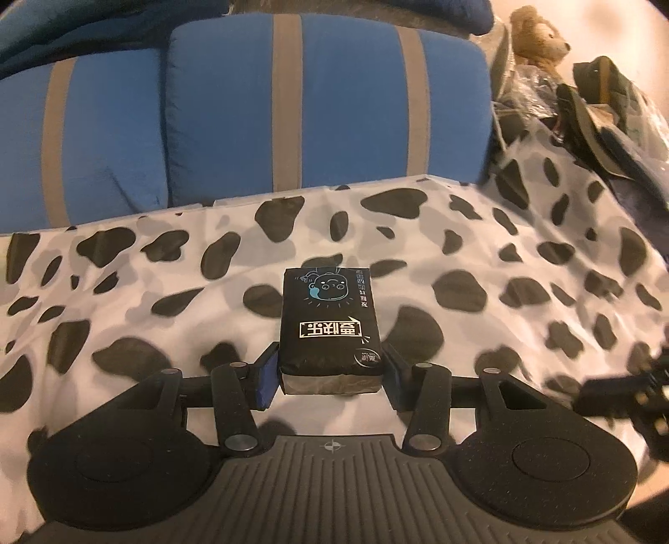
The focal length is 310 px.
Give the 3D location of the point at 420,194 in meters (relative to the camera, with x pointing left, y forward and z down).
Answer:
(-0.141, 0.474, -0.137)

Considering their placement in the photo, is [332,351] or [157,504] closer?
[157,504]

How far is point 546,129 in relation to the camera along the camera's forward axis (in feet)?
1.412

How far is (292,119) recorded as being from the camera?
41.0 cm

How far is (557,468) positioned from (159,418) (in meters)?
0.093

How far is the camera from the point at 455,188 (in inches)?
20.37

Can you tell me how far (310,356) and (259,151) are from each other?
379 mm

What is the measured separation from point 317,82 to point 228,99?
134 millimetres

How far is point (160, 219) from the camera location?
0.410 meters

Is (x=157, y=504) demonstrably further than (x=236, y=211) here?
No

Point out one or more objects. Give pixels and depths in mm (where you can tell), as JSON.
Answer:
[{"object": "black tissue pack", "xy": [330, 326], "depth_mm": 141}, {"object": "brown teddy bear", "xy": [539, 42]}, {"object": "cow-patterned sheet", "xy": [460, 250], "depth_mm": 399}]

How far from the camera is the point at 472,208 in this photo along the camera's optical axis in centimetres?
47.3

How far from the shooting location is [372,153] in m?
0.465

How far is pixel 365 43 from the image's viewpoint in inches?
15.31

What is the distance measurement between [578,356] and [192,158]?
57.9 cm

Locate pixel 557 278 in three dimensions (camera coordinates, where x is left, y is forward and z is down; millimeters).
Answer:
(-350, 390, -2)

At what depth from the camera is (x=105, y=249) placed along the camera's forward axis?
0.364 m

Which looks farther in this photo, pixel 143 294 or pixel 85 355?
pixel 143 294
